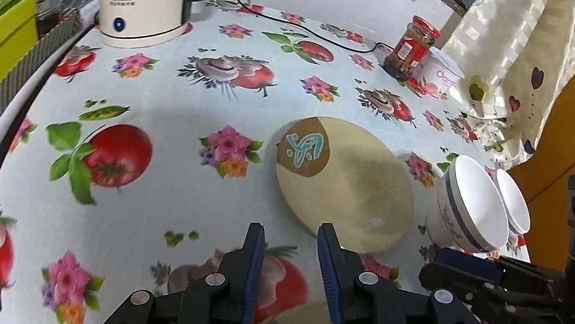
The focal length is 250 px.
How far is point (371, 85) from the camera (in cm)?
39.8
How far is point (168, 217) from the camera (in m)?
0.171
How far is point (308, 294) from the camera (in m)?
0.173
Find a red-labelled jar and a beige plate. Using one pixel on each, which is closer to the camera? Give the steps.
Red-labelled jar: pixel (420, 35), depth ≈ 37.4 cm
Beige plate: pixel (336, 174), depth ≈ 24.2 cm
Depths: 24.2 < 37.4
Closer to the camera: beige plate
